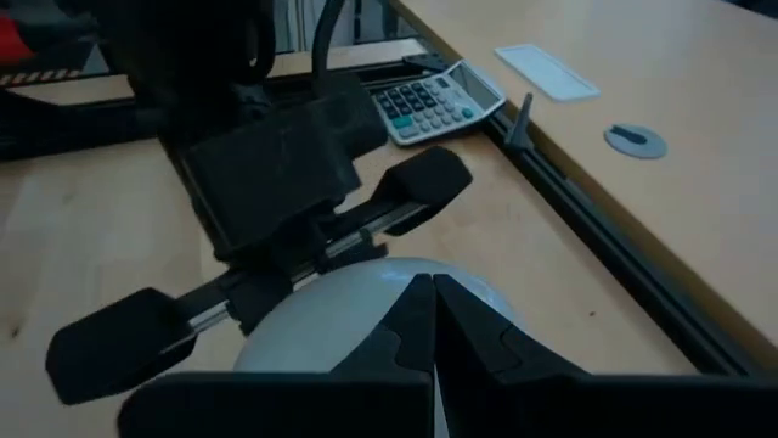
my fingertips and the calculator, less than 70 centimetres apart? Yes
